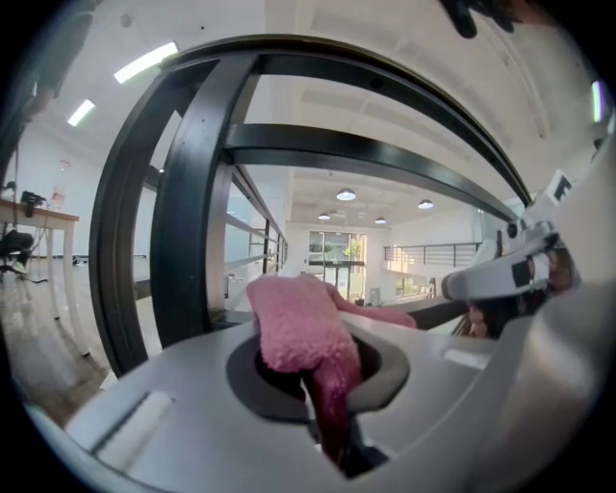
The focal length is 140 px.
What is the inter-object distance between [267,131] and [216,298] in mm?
161

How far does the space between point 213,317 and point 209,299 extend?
20 mm

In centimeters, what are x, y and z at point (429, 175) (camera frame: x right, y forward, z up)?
(14.6, 13.7, 7.8)

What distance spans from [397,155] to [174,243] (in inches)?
9.04

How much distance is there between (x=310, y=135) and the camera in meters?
0.118

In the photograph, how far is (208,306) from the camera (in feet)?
0.335

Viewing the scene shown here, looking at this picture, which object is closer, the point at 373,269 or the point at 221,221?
the point at 221,221

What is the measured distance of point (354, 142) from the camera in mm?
124

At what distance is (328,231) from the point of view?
274.19 inches

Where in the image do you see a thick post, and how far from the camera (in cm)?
(192, 221), 9.7 cm

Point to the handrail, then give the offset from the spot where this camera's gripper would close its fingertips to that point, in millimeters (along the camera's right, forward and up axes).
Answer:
(385, 154), offset (71, 18, 143)

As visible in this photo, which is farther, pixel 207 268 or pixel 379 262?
pixel 379 262

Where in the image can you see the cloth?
(296, 327)

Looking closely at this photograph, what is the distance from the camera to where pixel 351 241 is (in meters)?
6.881

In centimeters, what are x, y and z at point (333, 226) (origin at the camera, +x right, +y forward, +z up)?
(117.9, 694.5, 65.4)

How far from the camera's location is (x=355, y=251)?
6840 mm

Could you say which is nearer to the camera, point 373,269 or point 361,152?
point 361,152

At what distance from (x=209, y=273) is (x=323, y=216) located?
6439 millimetres

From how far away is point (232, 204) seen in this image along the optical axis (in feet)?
14.294

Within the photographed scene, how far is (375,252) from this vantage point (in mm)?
6697
